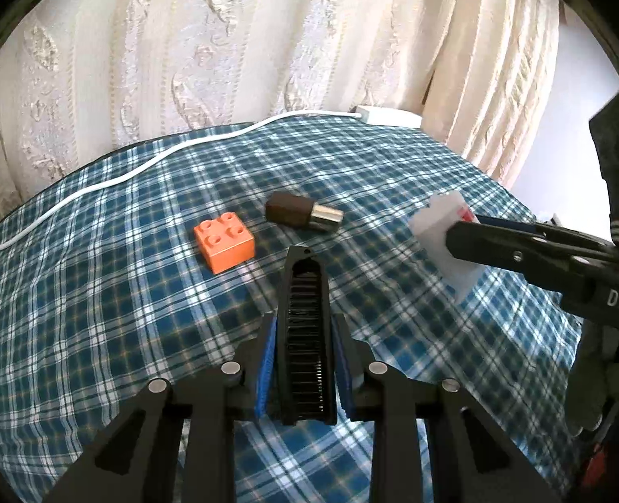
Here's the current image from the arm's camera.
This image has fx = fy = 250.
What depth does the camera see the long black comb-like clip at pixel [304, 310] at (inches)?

That's 4.7 inches.

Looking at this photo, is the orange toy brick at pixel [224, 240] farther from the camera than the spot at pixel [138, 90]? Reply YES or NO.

NO

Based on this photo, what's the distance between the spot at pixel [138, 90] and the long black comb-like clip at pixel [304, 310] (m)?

My estimate is 0.322 meters.

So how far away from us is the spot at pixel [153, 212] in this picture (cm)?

The camera is 18.1 centimeters from the spot at pixel [153, 212].

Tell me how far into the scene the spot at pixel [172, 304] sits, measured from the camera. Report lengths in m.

0.131 meters.

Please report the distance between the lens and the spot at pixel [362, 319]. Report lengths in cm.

About 14.3 centimeters from the camera.

